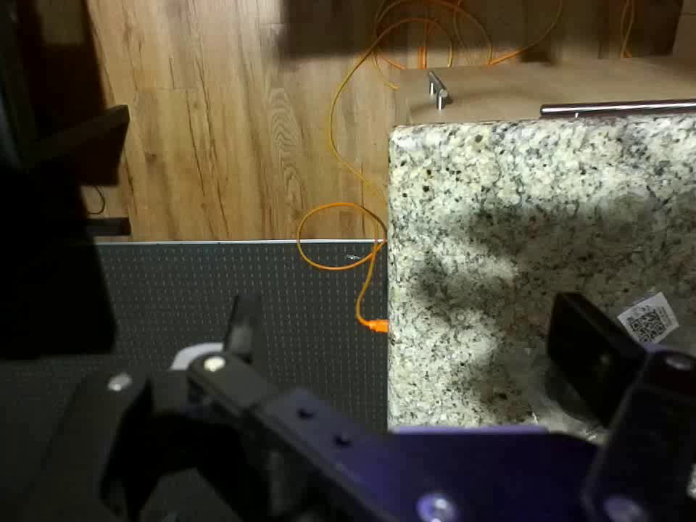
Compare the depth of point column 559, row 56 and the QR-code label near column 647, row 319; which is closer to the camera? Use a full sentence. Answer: Looking at point column 559, row 56 and the QR-code label near column 647, row 319, the camera sits closer to the QR-code label near column 647, row 319.
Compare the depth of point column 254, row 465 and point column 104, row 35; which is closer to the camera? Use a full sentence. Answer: Looking at point column 254, row 465 and point column 104, row 35, the camera sits closer to point column 254, row 465.
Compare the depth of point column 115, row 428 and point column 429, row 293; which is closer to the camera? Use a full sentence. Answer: Looking at point column 115, row 428 and point column 429, row 293, the camera sits closer to point column 115, row 428.
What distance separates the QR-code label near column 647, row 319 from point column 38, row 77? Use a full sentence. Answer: Point column 38, row 77 lies at a distance from the QR-code label near column 647, row 319 of about 1.487 m.
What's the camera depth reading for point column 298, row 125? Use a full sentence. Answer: In this image, the depth of point column 298, row 125 is roughly 1.387 m.
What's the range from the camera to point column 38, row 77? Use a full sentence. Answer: From where the picture was taken, point column 38, row 77 is about 1.363 m away.
